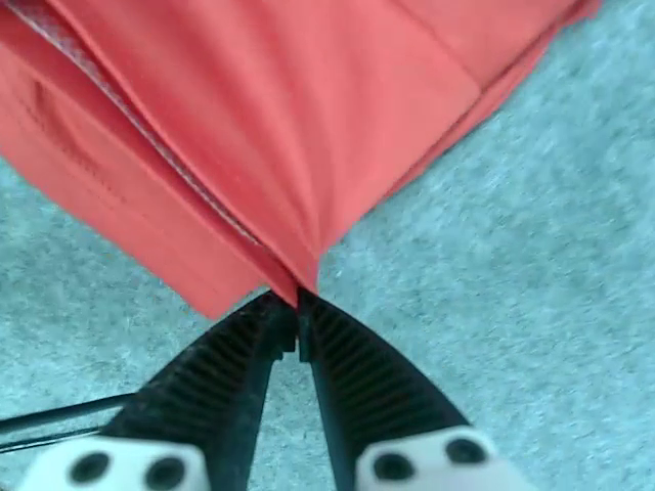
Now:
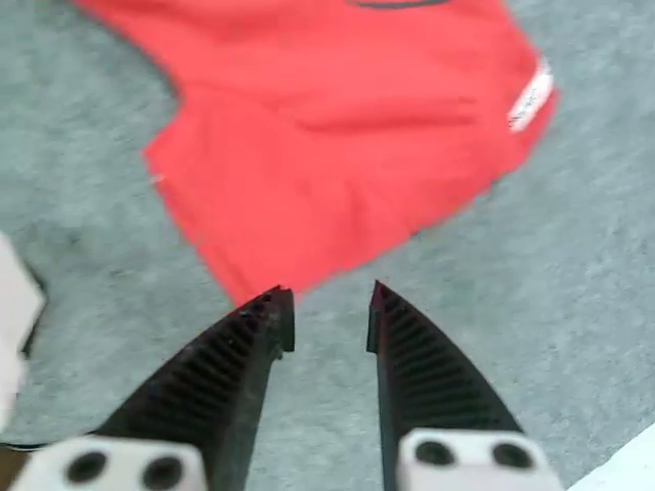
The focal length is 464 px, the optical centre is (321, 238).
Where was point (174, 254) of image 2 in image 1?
[41, 196]
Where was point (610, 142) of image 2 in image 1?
out of view
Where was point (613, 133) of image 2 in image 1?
out of view
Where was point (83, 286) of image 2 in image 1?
out of view
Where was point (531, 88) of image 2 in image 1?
out of view
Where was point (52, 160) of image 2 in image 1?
out of view
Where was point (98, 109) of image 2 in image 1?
out of view
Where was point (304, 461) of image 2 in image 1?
[299, 474]
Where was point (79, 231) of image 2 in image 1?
out of view
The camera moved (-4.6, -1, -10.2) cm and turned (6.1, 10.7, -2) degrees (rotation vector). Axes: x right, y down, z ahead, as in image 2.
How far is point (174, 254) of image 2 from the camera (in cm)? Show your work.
Match in image 1: (41, 196)
Lens distortion: small
With the camera's turn undone = (41, 196) rotated by (-6.1, -10.7, 2) degrees = (-91, 230)
Disparity in x = -91 - 174 = -265 px
Pixels from centre = -91 - 321 = -412 px
Depth = (focal length * move right - pixels from centre * move ahead) / disparity = (464 * (-4.6) - (-412) * (-10.2)) / (-265) = (-2134.4 - 4202.4) / (-265) = -6336.8 / (-265) = 23.9 cm
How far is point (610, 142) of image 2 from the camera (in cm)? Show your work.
Match in image 1: out of view, so can't triangulate
Depth by eye: about 29.4 cm
